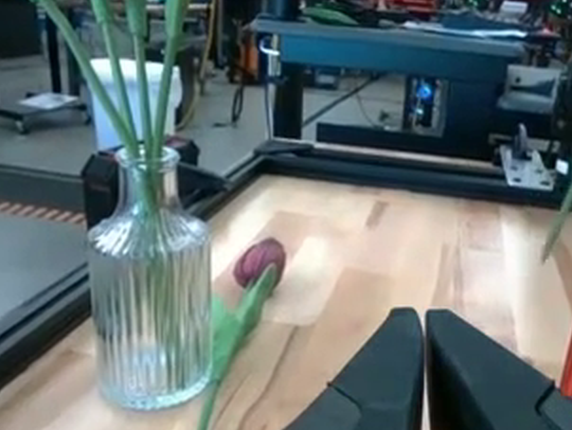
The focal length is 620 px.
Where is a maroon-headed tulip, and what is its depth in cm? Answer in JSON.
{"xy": [256, 266], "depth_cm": 42.6}
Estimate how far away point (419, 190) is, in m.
0.70
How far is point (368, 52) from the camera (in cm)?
102.3
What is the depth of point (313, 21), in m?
1.10
